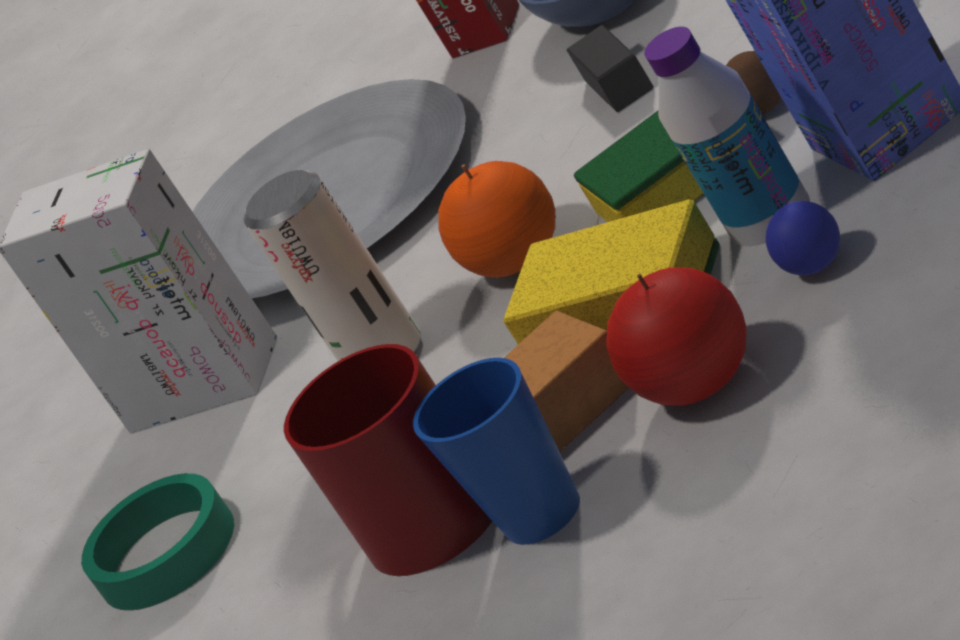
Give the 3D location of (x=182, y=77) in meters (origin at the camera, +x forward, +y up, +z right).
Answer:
(2.973, 0.176, -0.216)

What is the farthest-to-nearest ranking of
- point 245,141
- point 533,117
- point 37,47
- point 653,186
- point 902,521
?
point 37,47 > point 245,141 > point 533,117 > point 653,186 > point 902,521

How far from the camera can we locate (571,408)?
2.33 meters

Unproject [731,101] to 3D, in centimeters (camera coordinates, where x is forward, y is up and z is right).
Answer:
(235.6, 12.6, 14.5)

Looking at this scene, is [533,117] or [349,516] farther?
[533,117]

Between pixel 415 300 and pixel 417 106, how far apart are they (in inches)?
8.56

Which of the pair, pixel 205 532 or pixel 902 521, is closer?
pixel 902 521

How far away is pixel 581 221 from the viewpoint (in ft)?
8.29

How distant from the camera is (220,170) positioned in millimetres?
2827

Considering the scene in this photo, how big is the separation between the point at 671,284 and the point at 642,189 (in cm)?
19.2

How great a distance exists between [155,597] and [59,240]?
0.24 metres

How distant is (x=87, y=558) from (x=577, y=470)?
332 mm

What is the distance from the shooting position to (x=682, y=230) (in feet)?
7.83

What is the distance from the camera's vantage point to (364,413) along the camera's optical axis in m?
2.35

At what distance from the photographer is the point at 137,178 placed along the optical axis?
2.50 meters

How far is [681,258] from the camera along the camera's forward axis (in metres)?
2.37

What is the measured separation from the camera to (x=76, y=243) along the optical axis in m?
2.51
